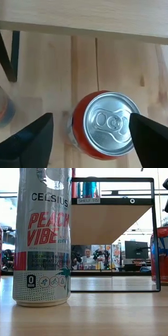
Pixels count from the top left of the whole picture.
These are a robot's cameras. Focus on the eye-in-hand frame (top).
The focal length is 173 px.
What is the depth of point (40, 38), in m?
0.288
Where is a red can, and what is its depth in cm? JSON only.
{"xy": [105, 131], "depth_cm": 14.8}
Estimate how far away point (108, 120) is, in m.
0.151
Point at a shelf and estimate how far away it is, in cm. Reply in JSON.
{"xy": [123, 22], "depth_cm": 14.9}
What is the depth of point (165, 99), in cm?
31.1
